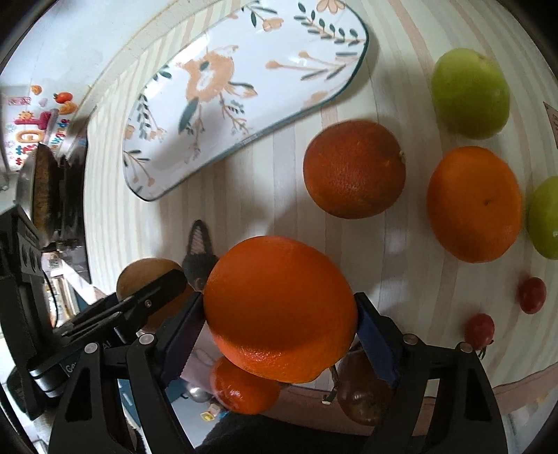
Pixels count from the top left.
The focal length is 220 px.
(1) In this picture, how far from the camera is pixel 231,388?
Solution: 5.5 in
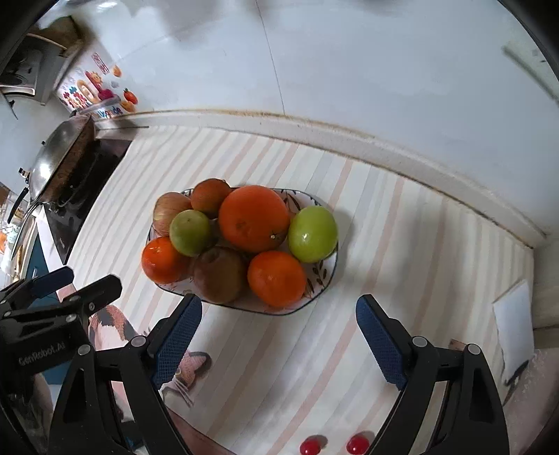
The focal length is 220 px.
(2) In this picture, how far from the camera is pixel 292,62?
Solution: 8.2 in
